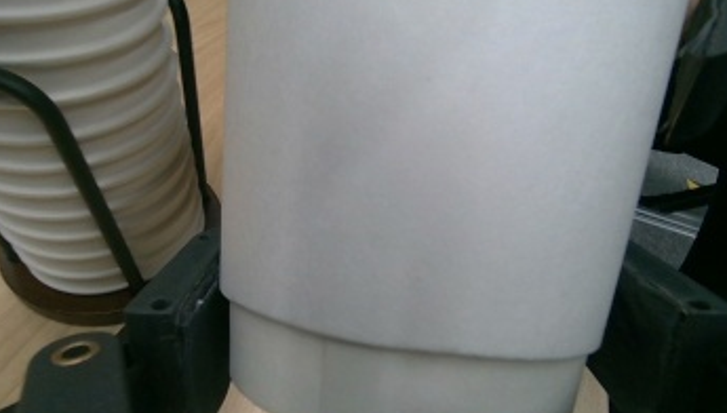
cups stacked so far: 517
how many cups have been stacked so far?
517 cups

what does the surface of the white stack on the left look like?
it has a row of curved horizontal ridges running up it.

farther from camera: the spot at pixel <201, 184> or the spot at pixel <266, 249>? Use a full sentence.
Measured from the camera, the farther of the spot at pixel <201, 184> and the spot at pixel <266, 249> is the spot at pixel <201, 184>.

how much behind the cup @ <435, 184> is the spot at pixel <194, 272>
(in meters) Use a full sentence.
The depth gap between the cup @ <435, 184> and the farther spot at pixel <194, 272> is 0.023 m.

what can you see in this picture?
a big white paper cup between black gripper jaws, a stack of white cups or lids in a dark wire holder, and a light wood surface.

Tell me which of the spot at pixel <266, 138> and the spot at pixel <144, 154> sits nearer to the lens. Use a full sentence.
In the depth comparison of the spot at pixel <266, 138> and the spot at pixel <144, 154>, the closer one is the spot at pixel <266, 138>.

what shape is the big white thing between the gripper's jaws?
a slightly tapered cylinder

